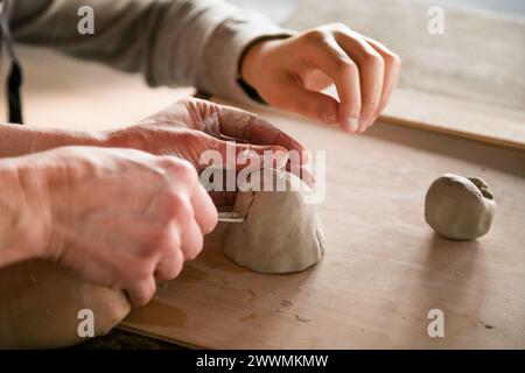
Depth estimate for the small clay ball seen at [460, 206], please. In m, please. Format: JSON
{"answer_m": 0.759}

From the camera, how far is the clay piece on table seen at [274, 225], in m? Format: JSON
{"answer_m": 0.728}

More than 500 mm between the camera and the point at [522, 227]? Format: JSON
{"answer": true}

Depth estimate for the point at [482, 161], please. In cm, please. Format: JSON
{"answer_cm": 87.3}

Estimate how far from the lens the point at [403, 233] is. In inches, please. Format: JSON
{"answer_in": 30.4}

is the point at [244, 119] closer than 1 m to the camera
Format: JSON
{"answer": true}

